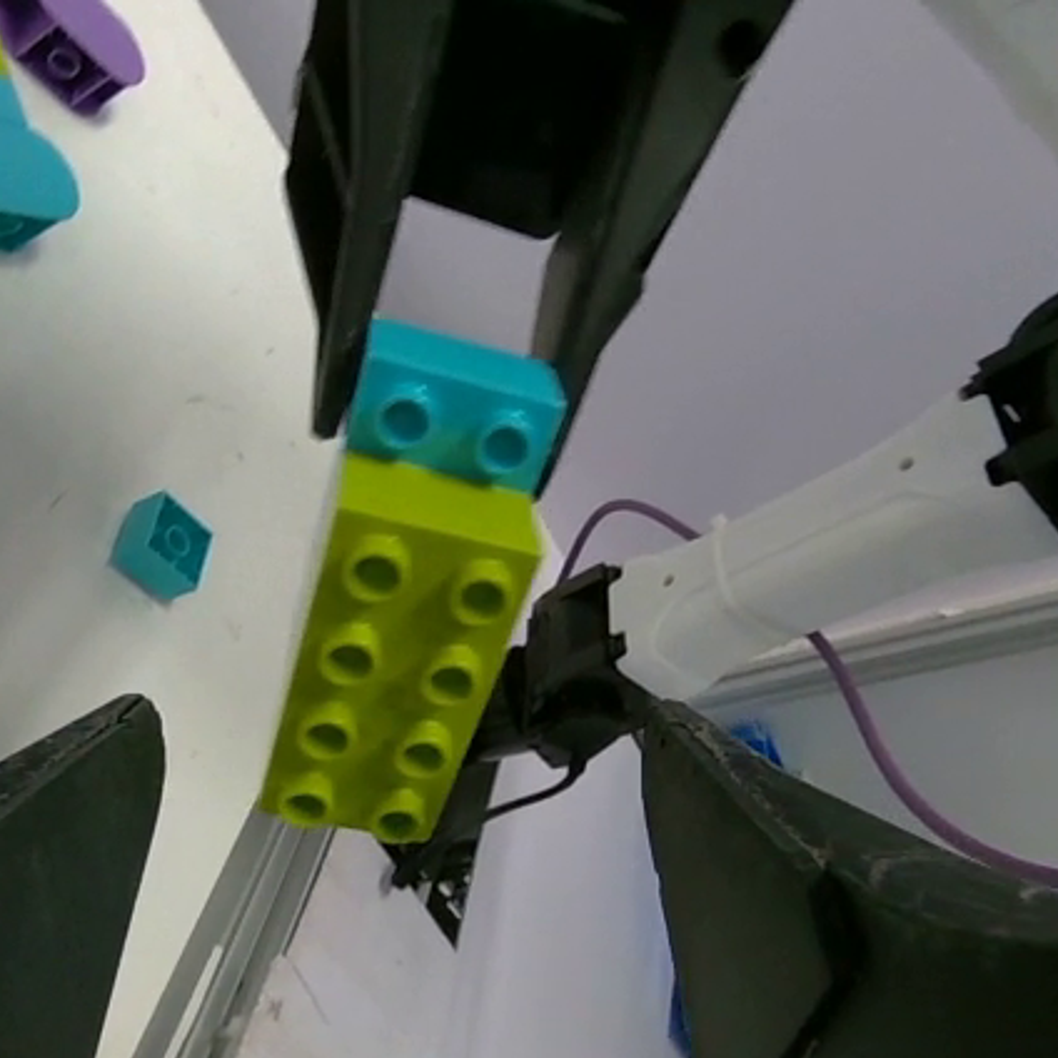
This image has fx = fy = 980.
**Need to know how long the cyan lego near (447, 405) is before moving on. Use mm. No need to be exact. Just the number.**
32

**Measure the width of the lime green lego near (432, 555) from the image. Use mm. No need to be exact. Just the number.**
31

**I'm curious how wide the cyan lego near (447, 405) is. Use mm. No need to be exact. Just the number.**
22

